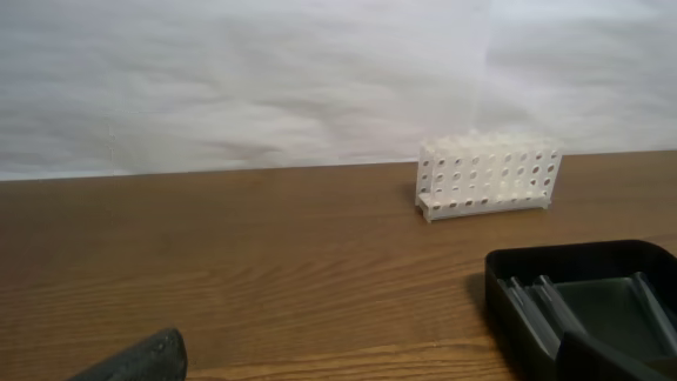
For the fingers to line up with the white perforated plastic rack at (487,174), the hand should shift 136 millimeters right.
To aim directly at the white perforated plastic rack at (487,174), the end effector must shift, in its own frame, down.
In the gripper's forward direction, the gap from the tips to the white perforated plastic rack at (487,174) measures 378 millimeters.
